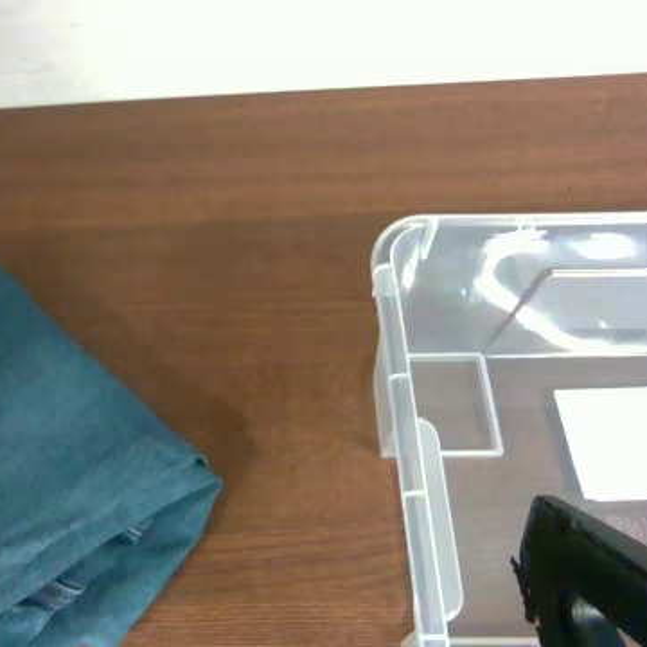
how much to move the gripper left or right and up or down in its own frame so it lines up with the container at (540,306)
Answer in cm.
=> right 17.5 cm, then down 6.9 cm
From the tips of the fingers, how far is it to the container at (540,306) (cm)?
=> ~30.8 cm
